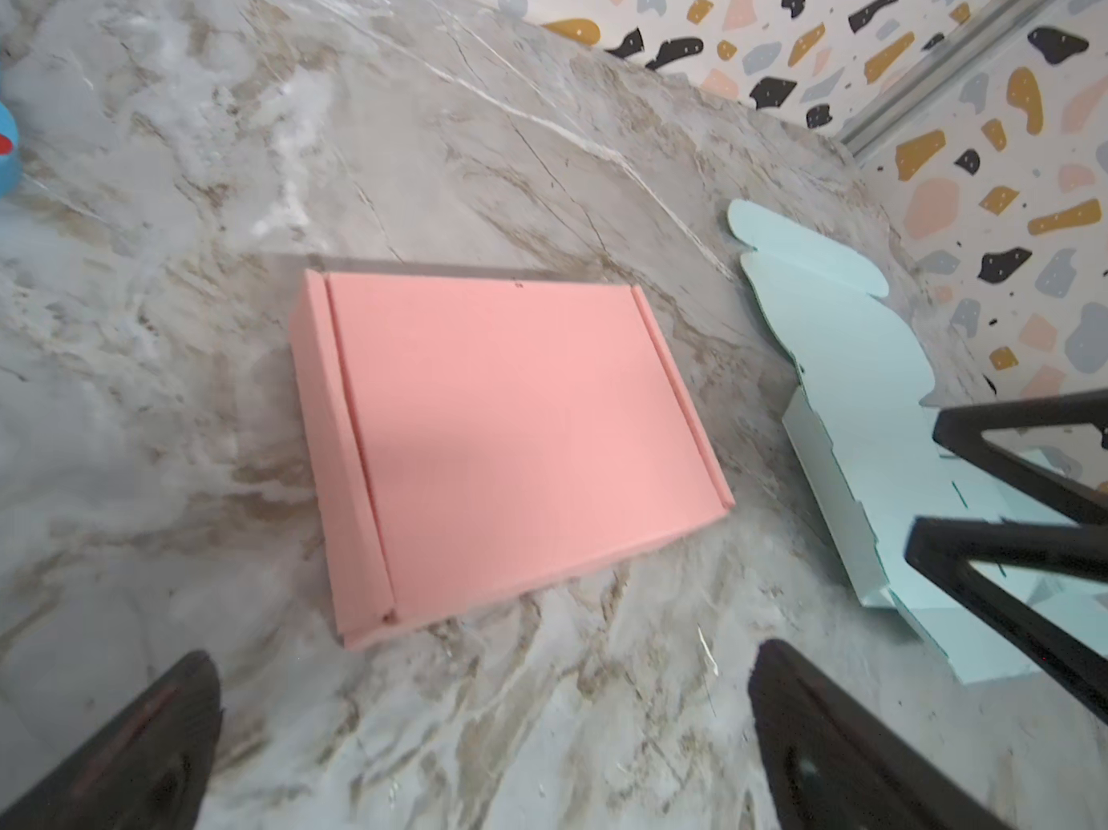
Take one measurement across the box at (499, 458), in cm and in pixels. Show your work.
True size ≈ 10.4 cm
Edge pixels: (438, 275), (542, 587)
Size in the image = √((542 − 438)² + (587 − 275)²) = 329 px
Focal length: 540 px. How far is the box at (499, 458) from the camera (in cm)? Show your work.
Distance = focal length × true size / size in the image = 540 × 10.4 / 329 = 17.1 cm
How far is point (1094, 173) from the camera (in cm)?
51.4
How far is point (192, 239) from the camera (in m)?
0.204
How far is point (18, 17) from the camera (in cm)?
20.9
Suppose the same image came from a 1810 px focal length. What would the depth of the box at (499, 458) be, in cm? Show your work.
Distance = focal length × true size / size in the image = 1810 × 10.4 / 329 = 57.2 cm
